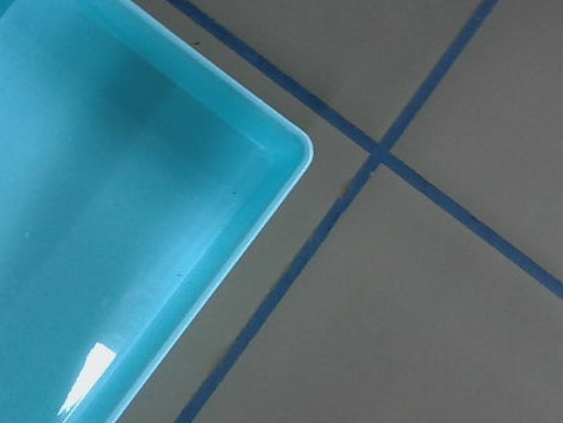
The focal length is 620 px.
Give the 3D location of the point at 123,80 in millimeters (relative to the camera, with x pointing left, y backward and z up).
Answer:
(117, -450, 97)

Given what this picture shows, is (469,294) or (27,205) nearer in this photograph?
(27,205)

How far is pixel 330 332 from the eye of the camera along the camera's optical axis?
478 mm

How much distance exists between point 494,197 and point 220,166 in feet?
0.70

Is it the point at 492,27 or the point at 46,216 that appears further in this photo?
the point at 492,27

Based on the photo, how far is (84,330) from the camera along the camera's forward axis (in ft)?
1.48

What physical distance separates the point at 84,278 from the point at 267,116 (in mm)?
189

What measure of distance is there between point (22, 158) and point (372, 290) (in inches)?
10.93

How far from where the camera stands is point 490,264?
493 millimetres

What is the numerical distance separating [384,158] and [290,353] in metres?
0.16

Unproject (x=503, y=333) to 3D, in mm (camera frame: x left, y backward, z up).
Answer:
(-169, -495, -93)

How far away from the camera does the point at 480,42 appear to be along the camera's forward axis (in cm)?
48.8

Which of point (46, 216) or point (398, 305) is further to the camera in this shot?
point (398, 305)

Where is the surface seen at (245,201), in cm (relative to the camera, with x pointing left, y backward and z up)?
(2.7, -46.3, 0.8)

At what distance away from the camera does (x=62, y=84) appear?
0.45 meters

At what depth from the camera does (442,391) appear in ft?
1.61

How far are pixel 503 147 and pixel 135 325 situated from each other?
1.019 ft

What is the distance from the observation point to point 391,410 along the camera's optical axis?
48.5cm

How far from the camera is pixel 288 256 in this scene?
1.550 feet

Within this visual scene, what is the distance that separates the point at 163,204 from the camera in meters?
0.46

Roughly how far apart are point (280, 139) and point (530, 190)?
0.22 meters
